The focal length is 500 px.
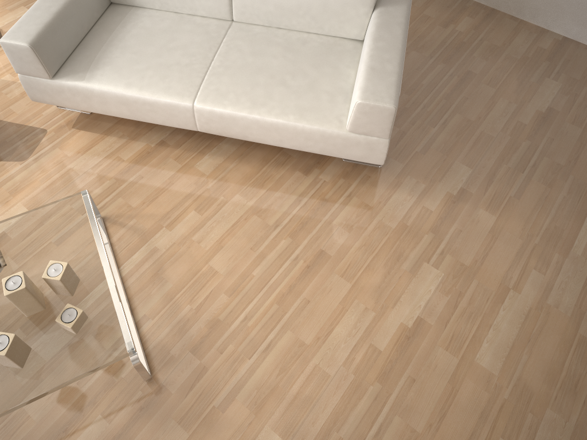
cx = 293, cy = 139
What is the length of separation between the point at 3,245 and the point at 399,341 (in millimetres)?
1574

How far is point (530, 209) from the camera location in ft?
7.73

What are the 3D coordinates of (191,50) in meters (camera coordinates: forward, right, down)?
(2.45, -0.50, -0.44)

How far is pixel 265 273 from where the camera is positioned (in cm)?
213

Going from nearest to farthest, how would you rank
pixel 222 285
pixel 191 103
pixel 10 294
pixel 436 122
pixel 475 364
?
1. pixel 10 294
2. pixel 475 364
3. pixel 222 285
4. pixel 191 103
5. pixel 436 122

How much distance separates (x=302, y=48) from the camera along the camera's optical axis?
2477mm

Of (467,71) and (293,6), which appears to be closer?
(293,6)

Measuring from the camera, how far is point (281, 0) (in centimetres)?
247

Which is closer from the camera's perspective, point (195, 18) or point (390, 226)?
point (390, 226)

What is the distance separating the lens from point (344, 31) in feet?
8.20

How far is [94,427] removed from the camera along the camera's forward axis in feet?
5.76

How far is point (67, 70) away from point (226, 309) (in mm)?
1334

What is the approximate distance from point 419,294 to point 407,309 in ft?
0.30

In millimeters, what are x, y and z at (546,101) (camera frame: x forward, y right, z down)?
(2825, 1421, -217)

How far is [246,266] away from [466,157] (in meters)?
1.24

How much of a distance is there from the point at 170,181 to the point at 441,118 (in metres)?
1.47

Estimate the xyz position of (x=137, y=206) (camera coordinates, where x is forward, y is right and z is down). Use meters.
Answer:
(2.34, -0.73, 0.31)

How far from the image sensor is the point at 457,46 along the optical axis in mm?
3129

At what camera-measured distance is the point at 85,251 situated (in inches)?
75.5

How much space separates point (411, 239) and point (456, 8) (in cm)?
184

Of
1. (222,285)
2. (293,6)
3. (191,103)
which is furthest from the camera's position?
(293,6)

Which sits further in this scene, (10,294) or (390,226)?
(390,226)

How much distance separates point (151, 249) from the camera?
2200 mm
